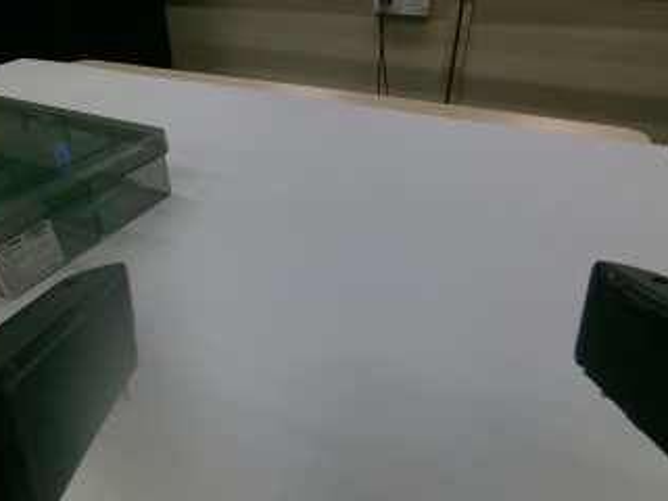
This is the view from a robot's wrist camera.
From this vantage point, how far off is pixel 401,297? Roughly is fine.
Roughly 9 inches

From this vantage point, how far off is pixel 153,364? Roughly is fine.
Roughly 8 inches

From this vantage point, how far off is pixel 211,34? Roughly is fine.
Roughly 66 inches

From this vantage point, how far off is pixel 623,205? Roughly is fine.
Roughly 12 inches

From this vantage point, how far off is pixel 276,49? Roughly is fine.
Roughly 64 inches

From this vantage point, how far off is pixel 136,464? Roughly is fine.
Roughly 6 inches

